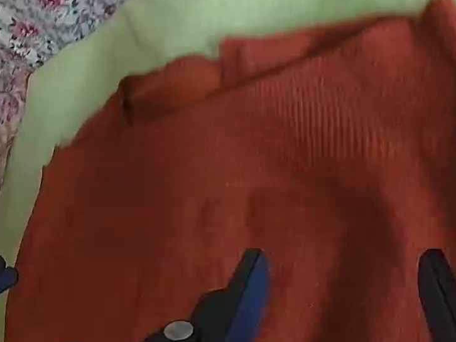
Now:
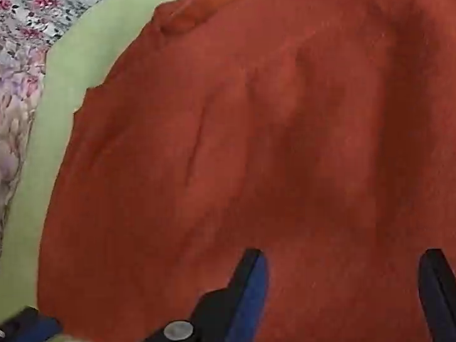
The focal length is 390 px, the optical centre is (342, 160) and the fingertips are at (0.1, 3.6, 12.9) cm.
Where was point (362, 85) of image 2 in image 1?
[310, 276]
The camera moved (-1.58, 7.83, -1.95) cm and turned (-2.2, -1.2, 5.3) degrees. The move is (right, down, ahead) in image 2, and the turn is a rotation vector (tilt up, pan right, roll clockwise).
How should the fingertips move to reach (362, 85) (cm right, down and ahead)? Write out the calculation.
Same point in image 1: (310, 276)
Lens distortion: small
Without the rotation = (310, 276) rotated by (2.2, 1.2, -5.3) degrees = (329, 262)
Parallax in y = 262 - 85 = 177 px
Pixels from centre = 262 - 160 = 102 px
Depth = (focal length × move down - pixels from centre × move ahead) / parallax = (390 × 7.83 - 102 × (-1.95)) / 177 = (3053.7 - (-198.9)) / 177 = 3252.6 / 177 = 18.4 cm
Right of the camera = (x - centre x) × depth / focal length = (362 - 342) × 18.4 / 390 = 0.9 cm
Down from the camera = (y - centre y) × depth / focal length = (85 - 160) × 18.4 / 390 = -3.5 cm
From the fingertips = (right, down, depth) - fingertips = (0.9, -3.5, 18.4) - (0.1, 3.6, 12.9) = (0.8, -7.1, 5.5) cm
Is that point where the fingertips would close? no
